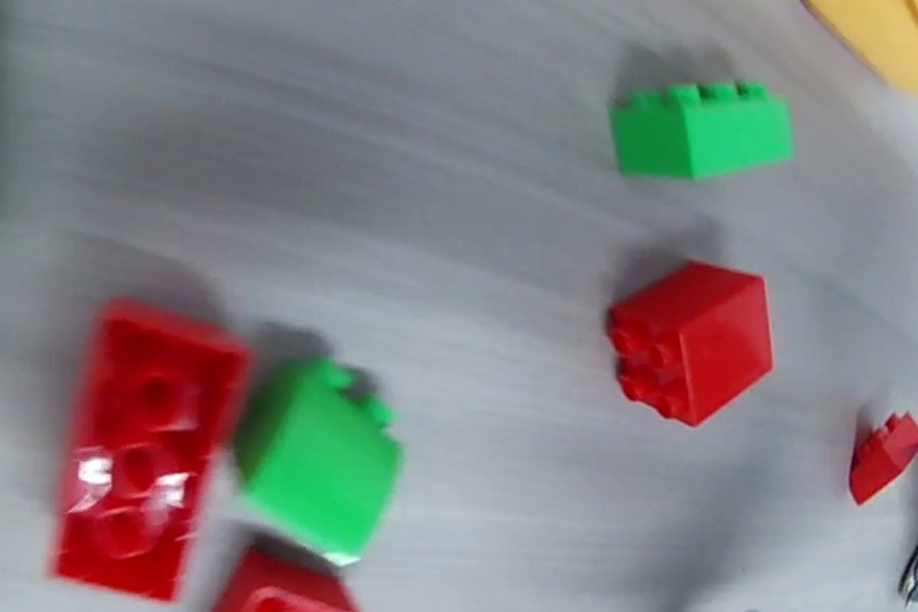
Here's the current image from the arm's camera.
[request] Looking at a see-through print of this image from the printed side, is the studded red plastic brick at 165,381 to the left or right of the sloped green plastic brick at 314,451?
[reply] Left
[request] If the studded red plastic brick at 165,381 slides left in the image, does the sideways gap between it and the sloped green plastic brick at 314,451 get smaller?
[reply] No
